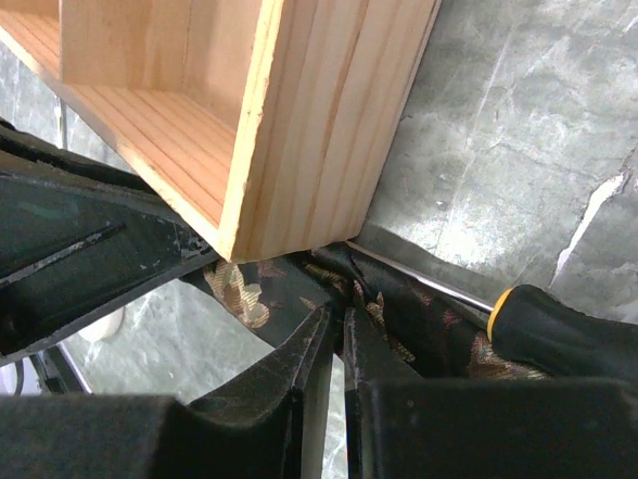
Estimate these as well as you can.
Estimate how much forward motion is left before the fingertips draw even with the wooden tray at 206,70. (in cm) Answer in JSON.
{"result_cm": 9}
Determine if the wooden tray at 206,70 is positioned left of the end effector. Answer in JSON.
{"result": true}
